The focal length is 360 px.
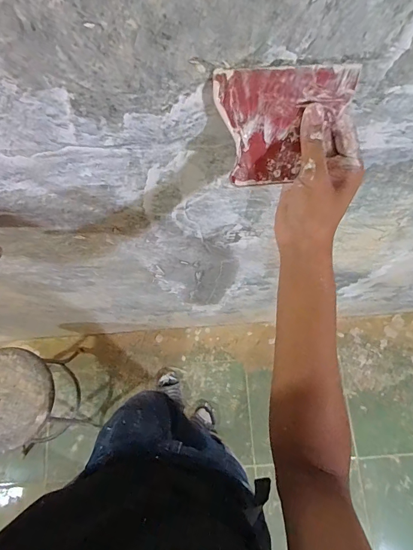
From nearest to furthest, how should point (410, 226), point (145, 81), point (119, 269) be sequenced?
point (145, 81), point (410, 226), point (119, 269)

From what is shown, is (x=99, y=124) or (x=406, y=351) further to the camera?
(x=406, y=351)

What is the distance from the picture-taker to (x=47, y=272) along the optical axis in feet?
2.58

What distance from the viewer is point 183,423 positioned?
3.081 ft

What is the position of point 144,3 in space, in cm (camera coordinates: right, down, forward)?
(-4.2, -18.3, 24.1)

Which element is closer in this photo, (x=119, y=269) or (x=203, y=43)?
(x=203, y=43)

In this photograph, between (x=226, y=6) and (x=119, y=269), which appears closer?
(x=226, y=6)

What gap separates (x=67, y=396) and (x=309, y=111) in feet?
4.89

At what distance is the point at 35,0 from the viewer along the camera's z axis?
0.772ft

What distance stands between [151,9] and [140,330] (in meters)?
1.42

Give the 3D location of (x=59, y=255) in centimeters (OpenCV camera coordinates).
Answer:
(-27.0, -3.6, 66.2)

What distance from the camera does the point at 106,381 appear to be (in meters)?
1.53

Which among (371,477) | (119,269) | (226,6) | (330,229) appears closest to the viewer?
(226,6)

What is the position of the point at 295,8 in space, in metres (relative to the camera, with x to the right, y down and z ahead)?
(0.062, -0.186, 0.250)

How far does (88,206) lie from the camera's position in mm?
499

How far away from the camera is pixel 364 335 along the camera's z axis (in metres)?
1.58

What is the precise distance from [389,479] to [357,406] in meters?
0.29

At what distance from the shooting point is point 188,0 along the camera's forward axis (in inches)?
9.52

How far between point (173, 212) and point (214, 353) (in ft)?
3.63

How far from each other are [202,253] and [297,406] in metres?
0.39

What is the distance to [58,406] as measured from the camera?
4.806 feet

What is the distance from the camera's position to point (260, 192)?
49.6 centimetres

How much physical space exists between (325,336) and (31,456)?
1.52m
